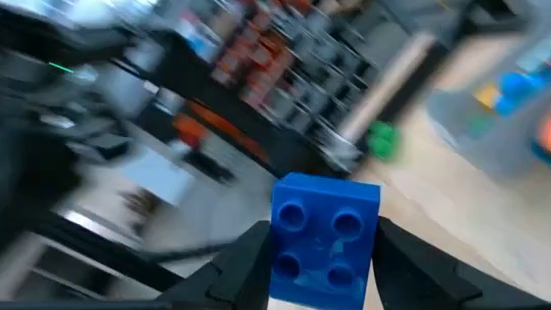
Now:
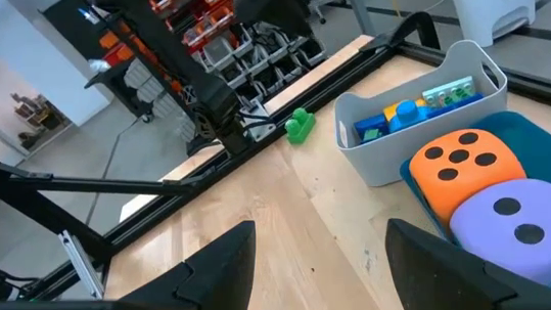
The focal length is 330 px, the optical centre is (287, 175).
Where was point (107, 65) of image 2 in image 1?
[188, 146]
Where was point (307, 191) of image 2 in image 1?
[418, 206]
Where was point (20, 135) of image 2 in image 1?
[134, 226]
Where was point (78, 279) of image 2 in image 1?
out of view
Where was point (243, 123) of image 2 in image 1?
[328, 157]
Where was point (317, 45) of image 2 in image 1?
[369, 65]
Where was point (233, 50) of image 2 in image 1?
[290, 96]
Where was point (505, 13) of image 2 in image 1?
out of view
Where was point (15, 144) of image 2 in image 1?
[131, 235]
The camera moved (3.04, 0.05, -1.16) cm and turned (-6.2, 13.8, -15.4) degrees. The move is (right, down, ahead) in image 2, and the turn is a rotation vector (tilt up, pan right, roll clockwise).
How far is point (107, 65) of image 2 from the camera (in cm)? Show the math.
In image 1: (188, 146)
Lens distortion: small
Without the rotation = (188, 146) rotated by (6.2, -13.8, 15.4) degrees = (109, 64)
Disparity in x = 109 - 107 = 2 px, too small to triangulate
Depth by eye ≈ 366.4 cm
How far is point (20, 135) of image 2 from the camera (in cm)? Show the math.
In image 1: (134, 226)
Lens distortion: small
Without the rotation = (134, 226) rotated by (6.2, -13.8, 15.4) degrees = (20, 135)
Disparity in x = 20 - 20 = 0 px, too small to triangulate
Depth by eye ≈ 489.3 cm
